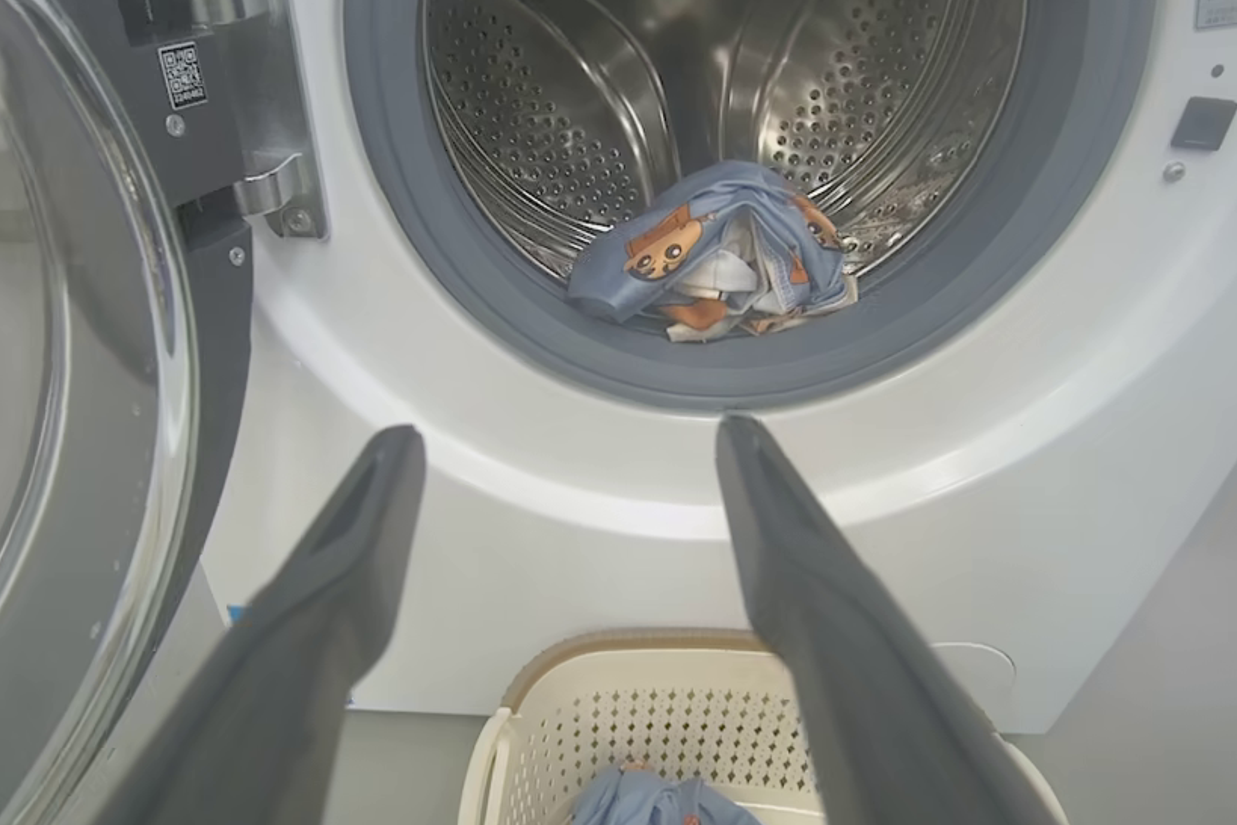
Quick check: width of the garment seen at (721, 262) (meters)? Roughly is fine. ~0.09m
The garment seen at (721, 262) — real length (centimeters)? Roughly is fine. ~15cm
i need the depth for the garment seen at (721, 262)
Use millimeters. ~404mm
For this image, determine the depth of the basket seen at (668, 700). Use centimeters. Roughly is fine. ~49cm
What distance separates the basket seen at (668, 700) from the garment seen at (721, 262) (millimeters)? ~293mm
